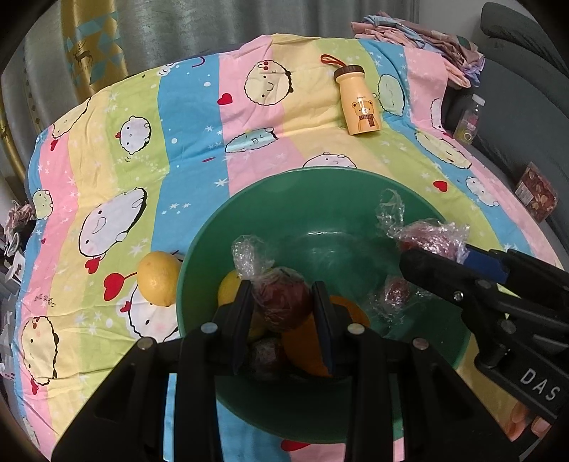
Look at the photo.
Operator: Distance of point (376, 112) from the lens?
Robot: 33.8 cm.
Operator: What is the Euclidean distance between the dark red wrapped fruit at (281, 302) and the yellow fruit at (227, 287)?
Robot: 6.6 cm.
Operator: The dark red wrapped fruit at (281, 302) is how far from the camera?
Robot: 10.5 cm.
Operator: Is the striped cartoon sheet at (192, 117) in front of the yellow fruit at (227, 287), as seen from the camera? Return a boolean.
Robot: False
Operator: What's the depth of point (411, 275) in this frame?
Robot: 9.7 cm.
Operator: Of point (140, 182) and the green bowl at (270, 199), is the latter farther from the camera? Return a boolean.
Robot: False
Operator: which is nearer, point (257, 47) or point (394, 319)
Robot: Point (394, 319).
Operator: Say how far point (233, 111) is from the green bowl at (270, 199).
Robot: 25.7 cm.
